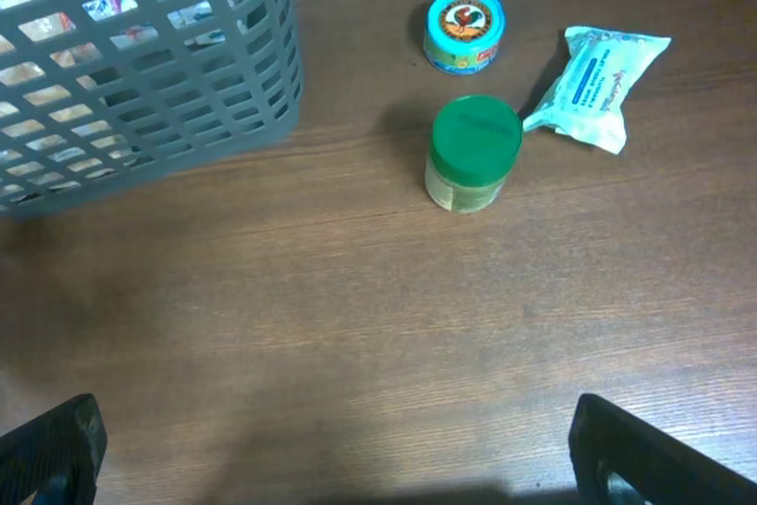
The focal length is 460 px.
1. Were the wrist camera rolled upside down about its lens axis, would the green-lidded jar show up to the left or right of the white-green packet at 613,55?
right
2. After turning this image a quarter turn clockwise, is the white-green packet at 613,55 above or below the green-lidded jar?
below
